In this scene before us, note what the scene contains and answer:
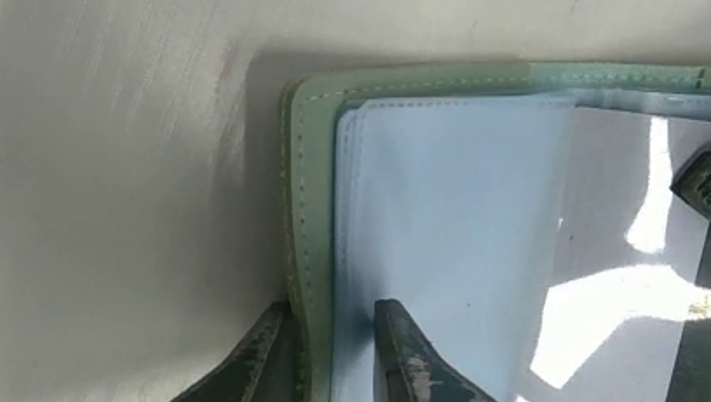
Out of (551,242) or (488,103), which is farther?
(551,242)

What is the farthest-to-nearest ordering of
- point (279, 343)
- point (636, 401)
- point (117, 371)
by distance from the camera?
1. point (636, 401)
2. point (117, 371)
3. point (279, 343)

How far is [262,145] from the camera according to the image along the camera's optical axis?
0.446 feet

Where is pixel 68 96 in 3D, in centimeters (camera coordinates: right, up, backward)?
(-4.5, 1.6, -11.8)

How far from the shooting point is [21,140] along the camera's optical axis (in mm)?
117

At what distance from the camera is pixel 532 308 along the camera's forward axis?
0.174m

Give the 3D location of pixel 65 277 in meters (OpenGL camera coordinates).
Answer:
(-0.050, -0.013, -0.127)

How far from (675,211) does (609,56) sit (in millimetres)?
41

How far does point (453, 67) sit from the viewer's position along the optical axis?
0.481ft

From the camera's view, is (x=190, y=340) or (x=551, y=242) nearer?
(x=190, y=340)

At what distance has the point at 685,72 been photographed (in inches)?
6.60

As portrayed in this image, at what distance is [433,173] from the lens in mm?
147

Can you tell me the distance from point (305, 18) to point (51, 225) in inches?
2.19

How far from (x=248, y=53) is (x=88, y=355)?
0.200ft

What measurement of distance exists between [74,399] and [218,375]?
48 mm

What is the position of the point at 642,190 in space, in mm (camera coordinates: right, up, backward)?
(65, 2, -173)

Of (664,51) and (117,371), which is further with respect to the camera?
(664,51)

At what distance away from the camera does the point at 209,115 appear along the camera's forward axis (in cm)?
13.0

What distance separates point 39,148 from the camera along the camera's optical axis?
0.390 feet

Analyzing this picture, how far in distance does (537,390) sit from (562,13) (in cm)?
9.0

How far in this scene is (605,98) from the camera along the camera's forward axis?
0.163 metres

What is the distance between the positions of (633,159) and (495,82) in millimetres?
42

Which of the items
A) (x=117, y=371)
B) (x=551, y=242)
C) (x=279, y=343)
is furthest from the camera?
(x=551, y=242)
